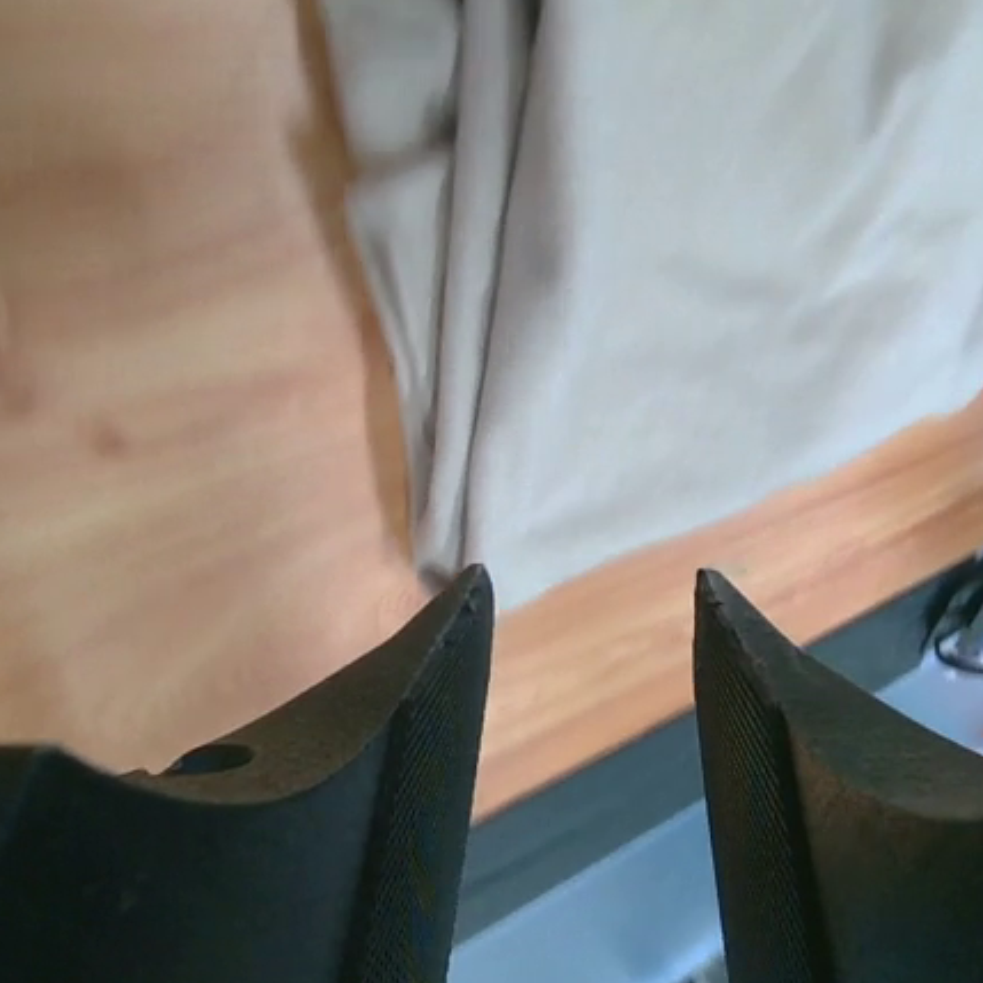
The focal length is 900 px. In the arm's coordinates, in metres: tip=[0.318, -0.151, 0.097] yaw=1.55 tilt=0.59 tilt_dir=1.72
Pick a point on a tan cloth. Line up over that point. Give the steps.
Tan cloth: at (722, 198)
Where the gripper would land: (403, 362)
Offset right in the image ~ 0.081 m
Offset up in the image ~ 0.020 m
Image right, in the arm's axes = (cos(yaw), sin(yaw)) = (cos(1.55), sin(1.55)) = (0.021, 1.000)
Image up, in the arm's axes = (-sin(yaw), cos(yaw)) = (-1.000, 0.021)
Move = offset right * image right + offset up * image up = 0.081 * (0.021, 1.000) + 0.020 * (-1.000, 0.021) = (-0.018, 0.081) m
New position = tip + move = (0.318, -0.151) + (-0.018, 0.081) = (0.300, -0.070) m
Distance to move = sqrt((-0.018)**2 + 0.081**2) = 0.083 m
Already lined up (within 0.02 m)? 0.083 >= 0.02, so no
